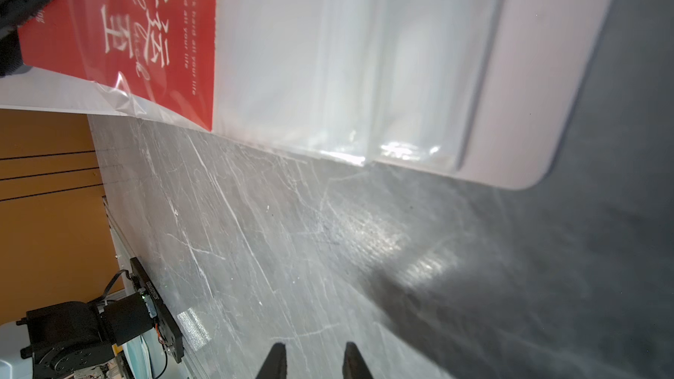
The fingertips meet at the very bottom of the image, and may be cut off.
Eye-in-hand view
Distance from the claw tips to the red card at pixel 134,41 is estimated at 182 millimeters.
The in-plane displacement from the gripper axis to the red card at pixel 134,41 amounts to 104 millimeters left and 105 millimeters up.
